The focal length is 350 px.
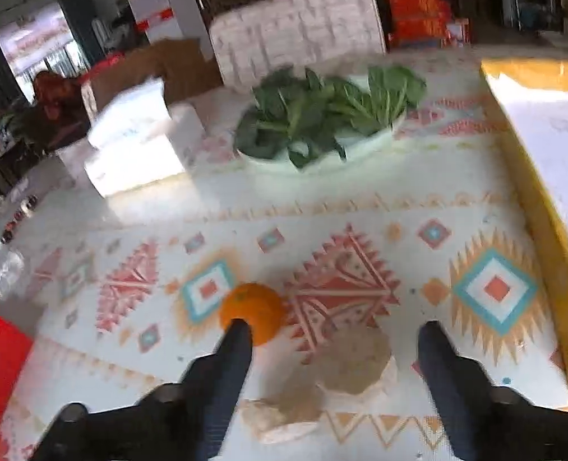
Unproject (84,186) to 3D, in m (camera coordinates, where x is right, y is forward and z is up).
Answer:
(-0.330, 0.494, 0.071)

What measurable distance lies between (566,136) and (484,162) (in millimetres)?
91

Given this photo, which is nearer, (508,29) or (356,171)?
(356,171)

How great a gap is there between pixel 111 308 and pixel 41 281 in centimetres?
17.2

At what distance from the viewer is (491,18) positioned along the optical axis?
2.60m

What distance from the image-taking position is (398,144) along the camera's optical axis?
28.2 cm

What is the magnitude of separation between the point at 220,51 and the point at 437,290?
797mm

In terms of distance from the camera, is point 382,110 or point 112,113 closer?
point 382,110

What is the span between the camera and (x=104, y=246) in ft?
1.09

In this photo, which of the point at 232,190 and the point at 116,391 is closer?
the point at 116,391

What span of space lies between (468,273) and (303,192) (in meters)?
0.15

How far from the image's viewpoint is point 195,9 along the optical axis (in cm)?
228.6

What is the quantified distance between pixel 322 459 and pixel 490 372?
0.09m

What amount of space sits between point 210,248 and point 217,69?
0.71 meters

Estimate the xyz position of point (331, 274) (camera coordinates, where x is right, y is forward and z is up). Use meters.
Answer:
(0.028, 0.207, -0.027)

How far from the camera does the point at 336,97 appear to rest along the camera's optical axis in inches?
10.48

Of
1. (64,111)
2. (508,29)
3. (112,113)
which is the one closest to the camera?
(112,113)

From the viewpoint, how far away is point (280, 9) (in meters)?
0.68

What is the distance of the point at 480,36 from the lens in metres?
2.28

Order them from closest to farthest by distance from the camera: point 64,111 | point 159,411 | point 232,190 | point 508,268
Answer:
1. point 159,411
2. point 508,268
3. point 232,190
4. point 64,111

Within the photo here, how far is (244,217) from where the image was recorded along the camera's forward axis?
278 millimetres

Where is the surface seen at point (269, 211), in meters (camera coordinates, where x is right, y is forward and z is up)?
(-0.012, 0.272, 0.015)

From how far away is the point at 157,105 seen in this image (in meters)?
0.36
